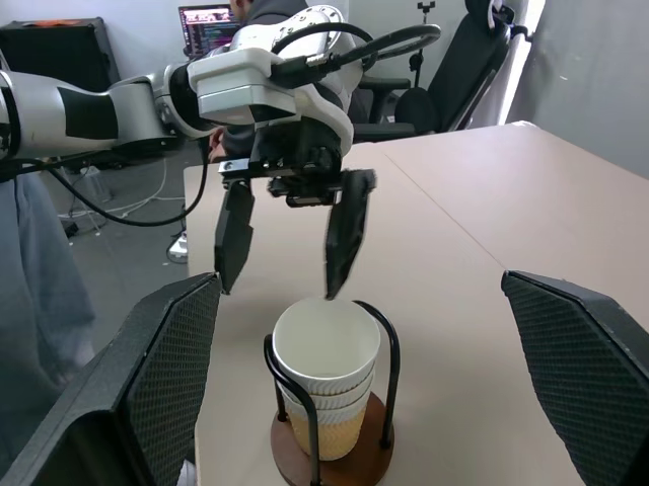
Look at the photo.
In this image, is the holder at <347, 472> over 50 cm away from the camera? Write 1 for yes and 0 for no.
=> 0
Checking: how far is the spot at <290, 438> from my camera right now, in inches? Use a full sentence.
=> The camera sees the spot at <290, 438> at a depth of 12.6 in.
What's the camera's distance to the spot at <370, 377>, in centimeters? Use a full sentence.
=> The spot at <370, 377> is at a depth of 25.5 cm.
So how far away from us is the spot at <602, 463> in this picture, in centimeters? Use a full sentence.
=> The spot at <602, 463> sits 6.8 cm from the camera.
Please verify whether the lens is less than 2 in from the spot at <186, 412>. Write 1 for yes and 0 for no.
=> 0
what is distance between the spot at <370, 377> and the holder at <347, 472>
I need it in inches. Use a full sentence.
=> The Euclidean distance from the spot at <370, 377> to the holder at <347, 472> measures 3.8 in.
